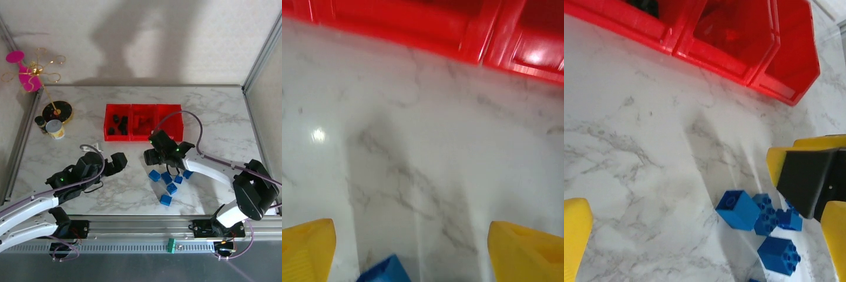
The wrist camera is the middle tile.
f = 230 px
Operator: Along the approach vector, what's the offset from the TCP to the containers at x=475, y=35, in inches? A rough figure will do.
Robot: 3 in.
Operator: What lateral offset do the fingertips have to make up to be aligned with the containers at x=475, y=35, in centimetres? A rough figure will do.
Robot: Just about 4 cm to the right.
